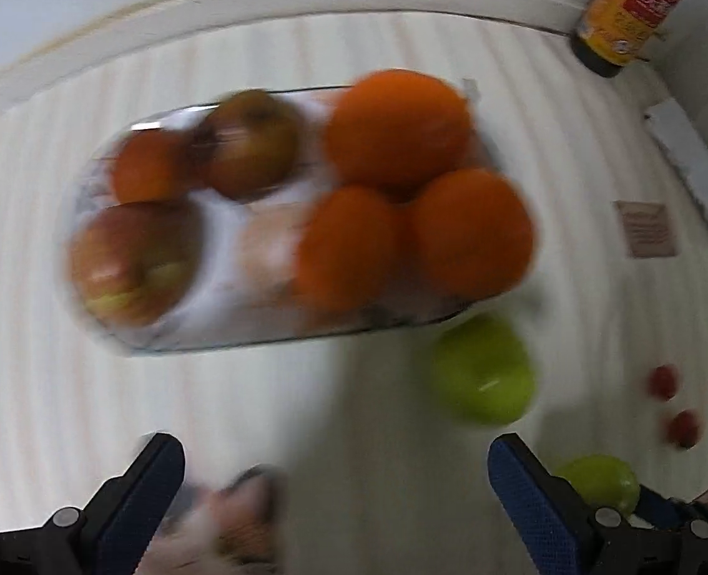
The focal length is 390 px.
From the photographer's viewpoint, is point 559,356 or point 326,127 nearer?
point 326,127

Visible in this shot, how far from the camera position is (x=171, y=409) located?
203 millimetres

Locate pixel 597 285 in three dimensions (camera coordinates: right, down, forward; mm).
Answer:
(176, -6, 237)

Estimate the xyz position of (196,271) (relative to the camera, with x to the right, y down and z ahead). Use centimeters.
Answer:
(-9.3, -1.1, 21.3)

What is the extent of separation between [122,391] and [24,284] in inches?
4.99

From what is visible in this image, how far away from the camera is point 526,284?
0.23 metres

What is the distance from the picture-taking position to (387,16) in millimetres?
278

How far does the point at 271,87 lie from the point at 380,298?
0.590 feet

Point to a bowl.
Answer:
[182, 333]

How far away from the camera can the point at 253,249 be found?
0.22 metres

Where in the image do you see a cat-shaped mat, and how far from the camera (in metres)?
(220, 564), 0.183 metres

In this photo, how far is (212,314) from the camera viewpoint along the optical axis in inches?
8.08

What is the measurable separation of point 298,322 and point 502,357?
0.11 metres

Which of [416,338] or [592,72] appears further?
[592,72]

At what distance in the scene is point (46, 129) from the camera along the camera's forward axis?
0.786 feet

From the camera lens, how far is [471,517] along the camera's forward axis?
20.0cm

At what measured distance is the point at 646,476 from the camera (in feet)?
0.69

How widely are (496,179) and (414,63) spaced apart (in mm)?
167

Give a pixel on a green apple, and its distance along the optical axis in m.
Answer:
(485, 376), 0.177 m

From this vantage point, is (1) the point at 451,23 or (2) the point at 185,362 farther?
(1) the point at 451,23
